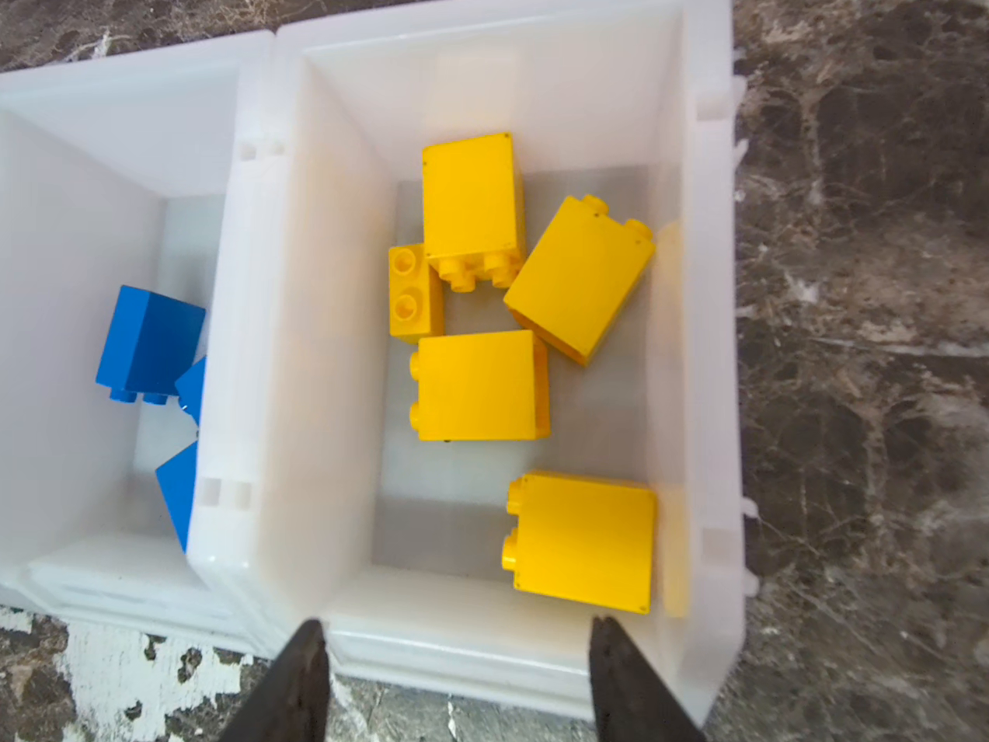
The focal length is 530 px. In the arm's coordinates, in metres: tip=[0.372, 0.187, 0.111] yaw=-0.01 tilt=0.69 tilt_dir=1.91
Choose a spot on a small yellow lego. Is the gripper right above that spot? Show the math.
Small yellow lego: pixel (576, 552)
Where the gripper would land: (511, 570)
Error right in the image ≈ 0.019 m
Error up in the image ≈ 0.006 m
Image right, in the arm's axes = (cos(yaw), sin(yaw)) = (cos(-0.01), sin(-0.01)) = (1.000, -0.010)
Image up, in the arm's axes = (-sin(yaw), cos(yaw)) = (0.010, 1.000)
Move = error right × image right + error up × image up = 0.019 × (1.000, -0.010) + 0.006 × (0.010, 1.000) = (0.019, 0.006) m
Goal = tip + move = (0.372, 0.187) + (0.019, 0.006) = (0.391, 0.193) m
Length of the move = √(0.019² + 0.006²) = 0.01992 m
Lined up (within 0.02 m)? 0.01992 < 0.02, so yes
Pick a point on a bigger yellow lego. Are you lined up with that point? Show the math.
Bigger yellow lego: pixel (472, 182)
Where the gripper would land: (511, 570)
Error right in the image ≈ -0.010 m
Error up in the image ≈ 0.117 m
Image right, in the arm's axes = (cos(yaw), sin(yaw)) = (cos(-0.01), sin(-0.01)) = (1.000, -0.010)
Image up, in the arm's axes = (-sin(yaw), cos(yaw)) = (0.010, 1.000)
Move = error right × image right + error up × image up = -0.010 × (1.000, -0.010) + 0.117 × (0.010, 1.000) = (-0.009, 0.117) m
Goal = tip + move = (0.372, 0.187) + (-0.009, 0.117) = (0.363, 0.304) m
Length of the move = √((-0.009)² + 0.117²) = 0.117 m
Lined up (within 0.02 m)? 0.117 ≥ 0.02, so no
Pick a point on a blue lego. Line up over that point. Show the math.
Blue lego: pixel (157, 325)
Where the gripper would land: (511, 570)
Error right in the image ≈ -0.143 m
Error up in the image ≈ 0.082 m
Image right, in the arm's axes = (cos(yaw), sin(yaw)) = (cos(-0.01), sin(-0.01)) = (1.000, -0.010)
Image up, in the arm's axes = (-sin(yaw), cos(yaw)) = (0.010, 1.000)
Move = error right × image right + error up × image up = -0.143 × (1.000, -0.010) + 0.082 × (0.010, 1.000) = (-0.142, 0.083) m
Goal = tip + move = (0.372, 0.187) + (-0.142, 0.083) = (0.230, 0.270) m
Length of the move = √((-0.142)² + 0.083²) = 0.164 m
Lined up already (within 0.02 m)? 0.164 ≥ 0.02, so no
